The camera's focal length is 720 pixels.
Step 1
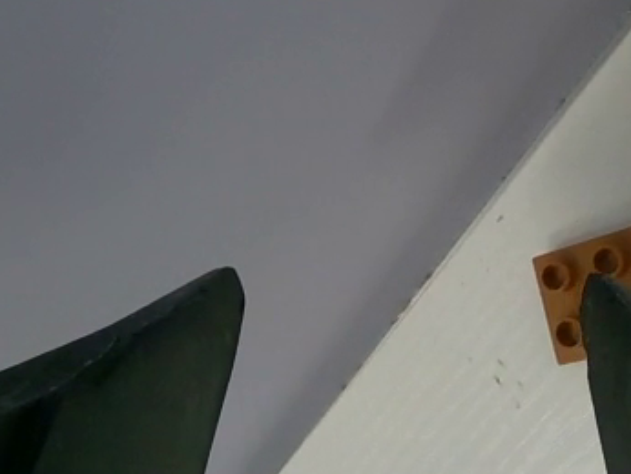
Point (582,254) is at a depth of nineteen centimetres.
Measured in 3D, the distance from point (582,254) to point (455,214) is five centimetres.
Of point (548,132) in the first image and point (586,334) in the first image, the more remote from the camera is point (548,132) in the first image.
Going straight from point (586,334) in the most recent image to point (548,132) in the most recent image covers eight centimetres.
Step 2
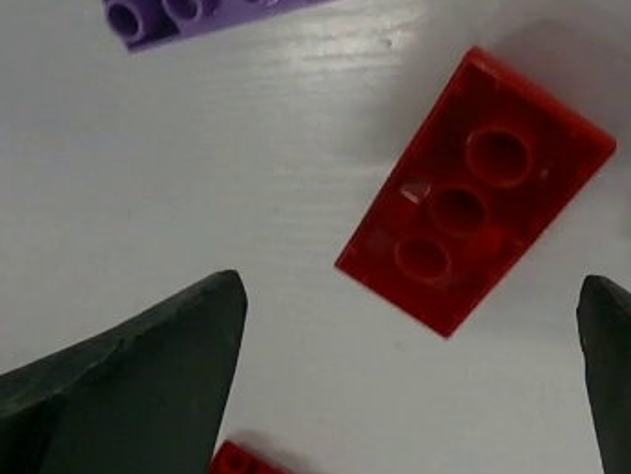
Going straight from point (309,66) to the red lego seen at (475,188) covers five centimetres.
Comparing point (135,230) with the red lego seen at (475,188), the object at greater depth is point (135,230).
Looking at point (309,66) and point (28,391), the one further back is point (309,66).
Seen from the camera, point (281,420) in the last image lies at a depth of twenty-five centimetres.
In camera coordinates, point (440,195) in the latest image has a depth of fourteen centimetres.
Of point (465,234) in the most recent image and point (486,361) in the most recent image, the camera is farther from point (486,361) in the most recent image.
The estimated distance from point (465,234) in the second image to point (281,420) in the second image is thirteen centimetres.
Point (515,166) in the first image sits twenty-one centimetres from the camera.
